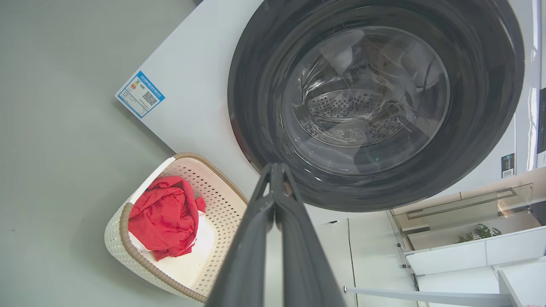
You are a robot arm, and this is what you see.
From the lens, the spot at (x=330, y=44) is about 0.339 m away.
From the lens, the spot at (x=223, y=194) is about 0.529 m away.
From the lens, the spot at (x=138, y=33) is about 0.618 m away.
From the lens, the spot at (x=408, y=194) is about 0.461 m away.
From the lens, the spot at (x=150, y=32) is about 0.656 m away.
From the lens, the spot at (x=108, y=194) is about 0.427 m away.
